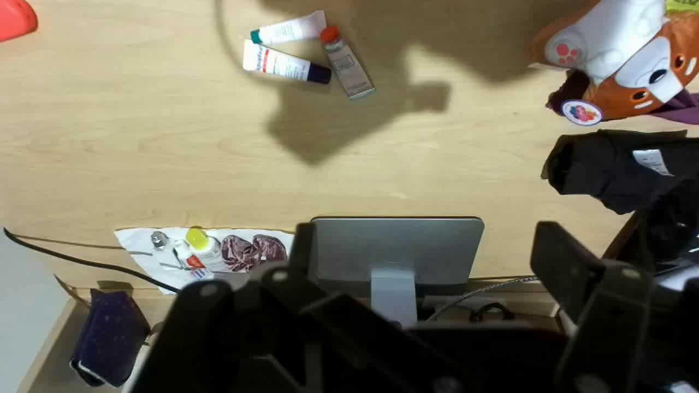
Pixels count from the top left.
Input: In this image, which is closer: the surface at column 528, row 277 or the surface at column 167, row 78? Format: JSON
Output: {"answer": "surface at column 167, row 78"}
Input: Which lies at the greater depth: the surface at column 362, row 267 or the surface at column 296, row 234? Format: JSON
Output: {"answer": "surface at column 362, row 267"}
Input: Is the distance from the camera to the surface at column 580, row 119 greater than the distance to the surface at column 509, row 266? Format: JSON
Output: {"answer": false}
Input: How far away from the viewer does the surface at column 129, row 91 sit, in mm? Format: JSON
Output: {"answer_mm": 419}
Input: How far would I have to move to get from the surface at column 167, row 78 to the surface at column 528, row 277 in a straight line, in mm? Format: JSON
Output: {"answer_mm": 586}
